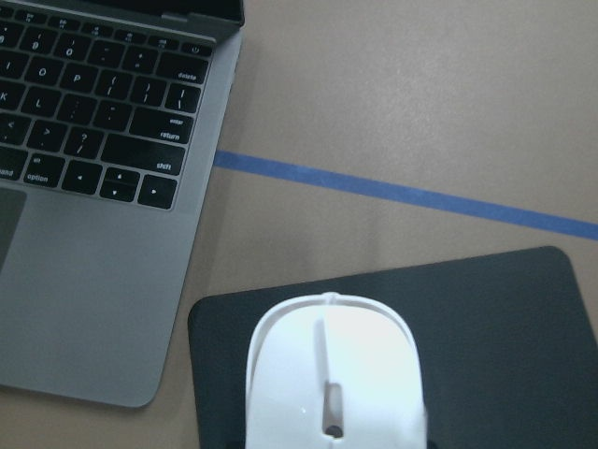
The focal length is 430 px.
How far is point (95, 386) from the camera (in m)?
0.197
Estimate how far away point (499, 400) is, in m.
0.217
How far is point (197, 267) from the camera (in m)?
0.222
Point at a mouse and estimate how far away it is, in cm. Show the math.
Position in the image: (336, 375)
Endpoints: (246, 370), (420, 370)
Size in pixels = 420 − 246 = 174 px
Real size ≈ 7.4 cm
Depth = focal length × real size ÷ size in pixels = 430 × 7.4 ÷ 174 = 18.3 cm
